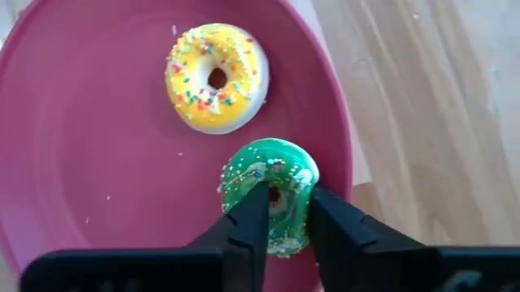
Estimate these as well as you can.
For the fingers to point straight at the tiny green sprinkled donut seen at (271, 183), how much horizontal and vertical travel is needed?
left 0.7 cm, up 0.8 cm
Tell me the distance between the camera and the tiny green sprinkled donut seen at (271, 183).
9.9 cm
